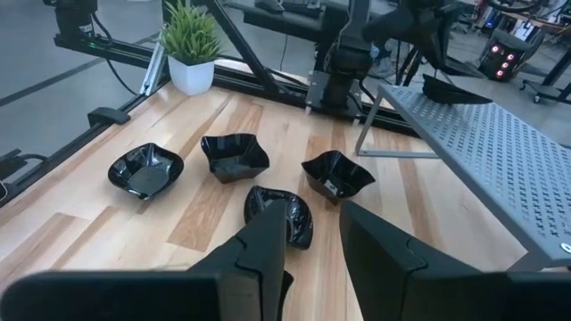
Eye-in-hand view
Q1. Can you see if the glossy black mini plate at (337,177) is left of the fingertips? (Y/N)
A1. N

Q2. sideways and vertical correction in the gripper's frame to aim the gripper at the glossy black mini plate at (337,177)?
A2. right 2.8 in and down 5.1 in

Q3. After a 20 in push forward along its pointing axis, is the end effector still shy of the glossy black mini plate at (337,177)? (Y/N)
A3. N

